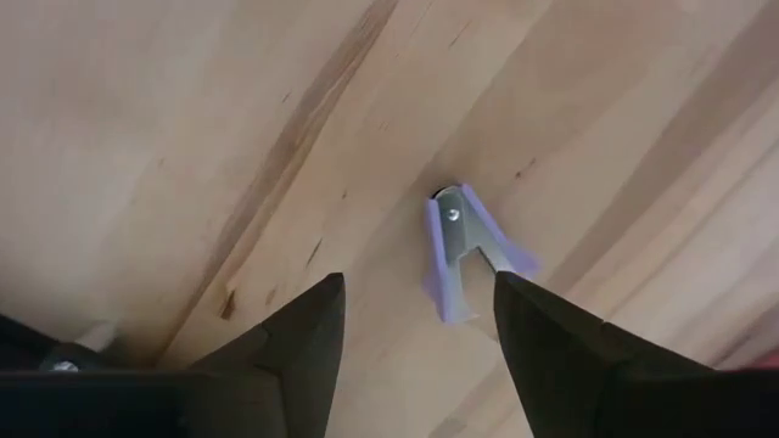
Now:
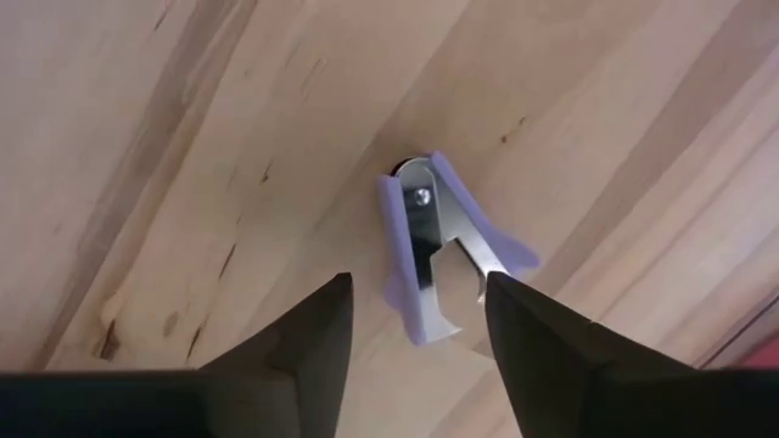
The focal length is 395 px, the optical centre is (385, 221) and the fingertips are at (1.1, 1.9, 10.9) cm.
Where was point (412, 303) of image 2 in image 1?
[442, 292]
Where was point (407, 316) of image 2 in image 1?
[439, 302]
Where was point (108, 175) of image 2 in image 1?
[243, 191]
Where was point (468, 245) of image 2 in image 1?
[486, 252]
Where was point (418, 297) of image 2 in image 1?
[447, 288]
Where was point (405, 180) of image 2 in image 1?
[442, 202]
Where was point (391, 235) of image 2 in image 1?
[429, 241]
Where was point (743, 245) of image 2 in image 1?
[734, 267]
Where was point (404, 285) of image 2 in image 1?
[437, 278]
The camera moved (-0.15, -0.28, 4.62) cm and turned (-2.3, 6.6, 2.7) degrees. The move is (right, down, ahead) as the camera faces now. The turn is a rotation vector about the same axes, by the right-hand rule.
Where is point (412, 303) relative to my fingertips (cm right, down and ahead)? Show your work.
Same point in image 1: (442, 292)
Lens distortion: small
With the camera's turn undone = (442, 292) rotated by (2.3, -6.6, -2.7) degrees = (399, 273)
Shift in y = 273 - 303 = -30 px
Pixels from centre = 273 - 221 = 52 px
Depth = (focal length × move down - pixels from centre × move ahead) / shift = (395 × (-0.28) - 52 × 4.62) / (-30) = (-110.6 - 240.24) / (-30) = -350.84 / (-30) = 11.7 cm
Right of the camera = (x - centre x) × depth / focal length = (412 - 385) × 11.7 / 395 = 0.8 cm
Down from the camera = (y - centre y) × depth / focal length = (303 - 221) × 11.7 / 395 = 2.4 cm
From the fingertips = (right, down, depth) - fingertips = (0.8, 2.4, 11.7) - (1.1, 1.9, 10.9) = (-0.3, 0.5, 0.8) cm
Would the fingertips close on that exact spot? maybe
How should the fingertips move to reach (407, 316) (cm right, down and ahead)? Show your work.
Same point in image 1: (439, 302)
Lens distortion: small
With the camera's turn undone = (439, 302) rotated by (2.3, -6.6, -2.7) degrees = (396, 283)
Shift in y = 283 - 316 = -33 px
Pixels from centre = 283 - 221 = 62 px
Depth = (focal length × move down - pixels from centre × move ahead) / shift = (395 × (-0.28) - 62 × 4.62) / (-33) = (-110.6 - 286.44) / (-33) = -397.04 / (-33) = 12.0 cm
Right of the camera = (x - centre x) × depth / focal length = (407 - 385) × 12.0 / 395 = 0.7 cm
Down from the camera = (y - centre y) × depth / focal length = (316 - 221) × 12.0 / 395 = 2.9 cm
From the fingertips = (right, down, depth) - fingertips = (0.7, 2.9, 12.0) - (1.1, 1.9, 10.9) = (-0.4, 1.0, 1.1) cm
Would the fingertips close on that exact spot? maybe
